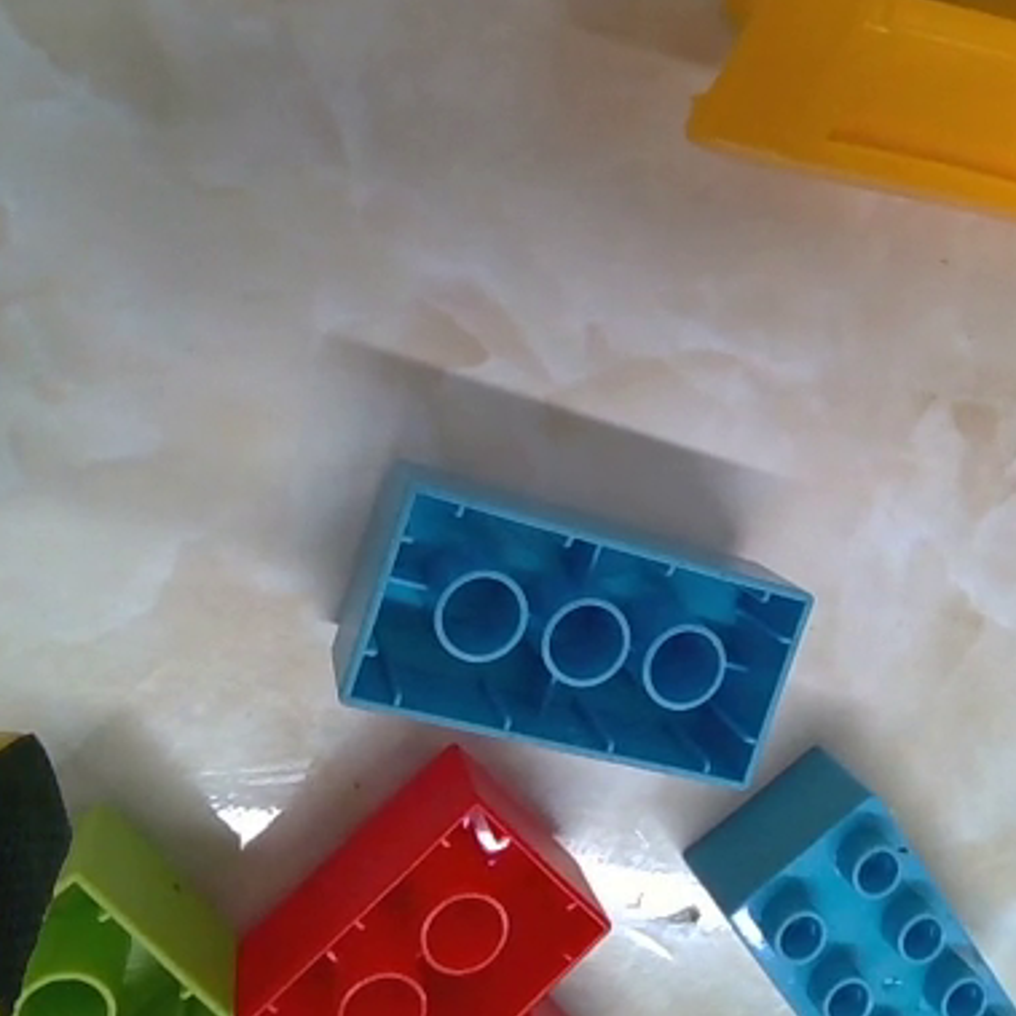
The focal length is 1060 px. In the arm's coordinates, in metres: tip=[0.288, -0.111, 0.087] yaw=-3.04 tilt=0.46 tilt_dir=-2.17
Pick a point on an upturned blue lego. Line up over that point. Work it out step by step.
Upturned blue lego: pixel (577, 628)
Where the gripper would land: (446, 610)
Offset right in the image ≈ 0.021 m
Offset up in the image ≈ -0.005 m
Image right, in the arm's axes = (cos(yaw), sin(yaw)) = (cos(-3.04), sin(-3.04)) = (-0.995, -0.101)
Image up, in the arm's axes = (-sin(yaw), cos(yaw)) = (0.101, -0.995)
Move = offset right × image right + offset up × image up = 0.021 × (-0.995, -0.101) + (-0.005) × (0.101, -0.995) = (-0.021, 0.003) m
New position = tip + move = (0.288, -0.111) + (-0.021, 0.003) = (0.267, -0.108) m
Length of the move = √((-0.021)² + 0.003²) = 0.021 m
Already lined up (within 0.02 m)? 0.021 ≥ 0.02, so no
